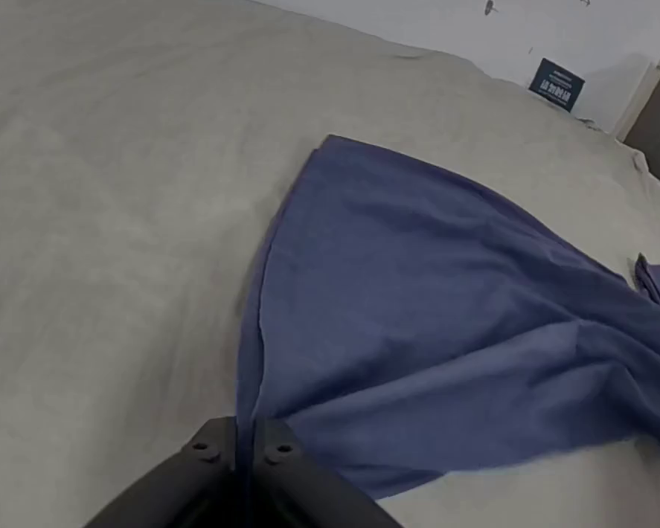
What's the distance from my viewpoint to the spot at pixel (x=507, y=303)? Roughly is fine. 13 in
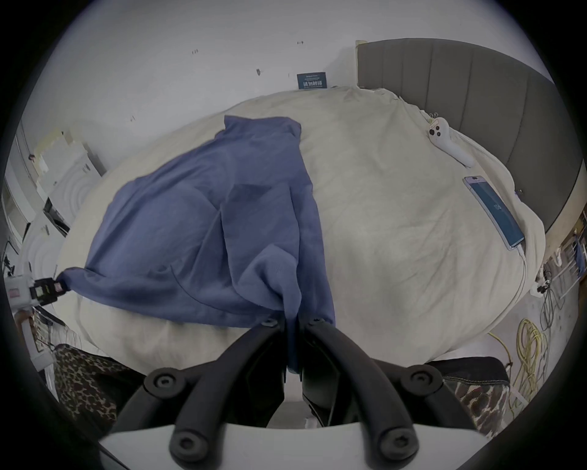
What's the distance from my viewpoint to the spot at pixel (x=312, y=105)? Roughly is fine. 18 in
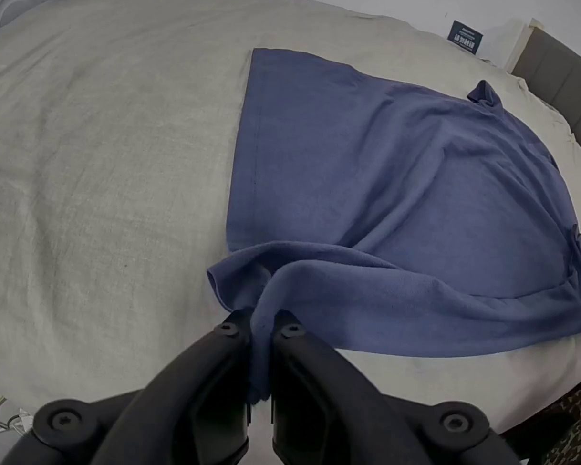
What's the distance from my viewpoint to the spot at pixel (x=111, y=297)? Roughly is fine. 6 in
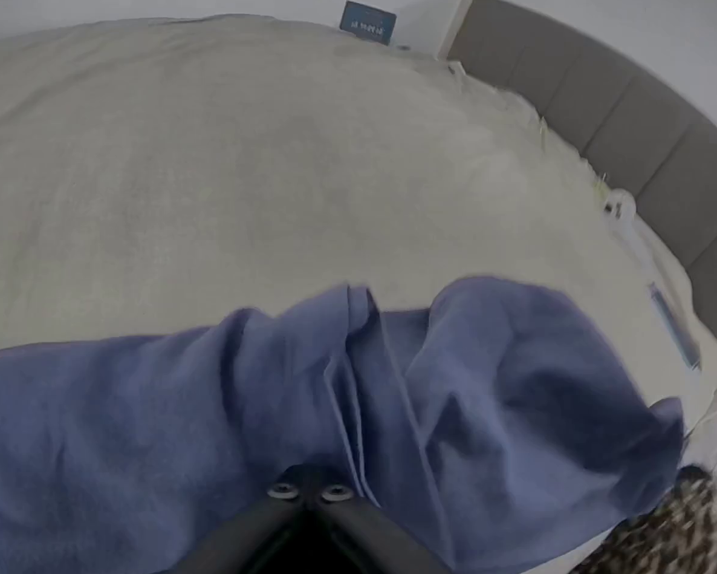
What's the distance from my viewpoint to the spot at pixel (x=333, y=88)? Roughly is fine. 16 in
